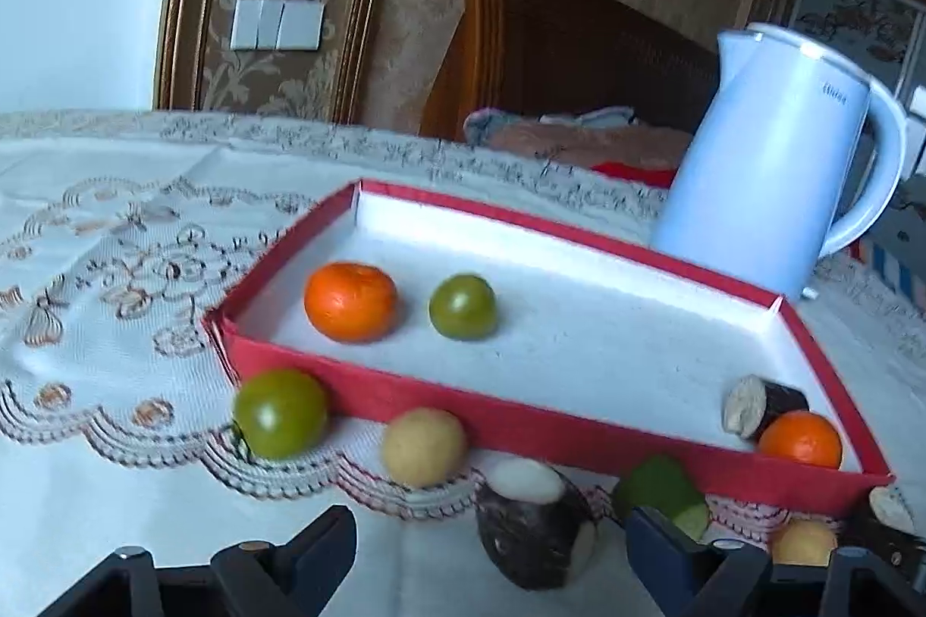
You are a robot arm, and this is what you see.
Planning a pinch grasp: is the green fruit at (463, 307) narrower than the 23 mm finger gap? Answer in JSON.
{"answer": false}
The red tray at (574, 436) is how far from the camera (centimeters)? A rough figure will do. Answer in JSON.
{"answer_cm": 22}
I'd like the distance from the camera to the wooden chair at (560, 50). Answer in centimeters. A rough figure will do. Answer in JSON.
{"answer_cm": 125}
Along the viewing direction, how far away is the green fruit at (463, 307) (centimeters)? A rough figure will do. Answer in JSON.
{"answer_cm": 27}
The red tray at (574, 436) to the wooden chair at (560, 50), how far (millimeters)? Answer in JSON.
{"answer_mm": 1348}
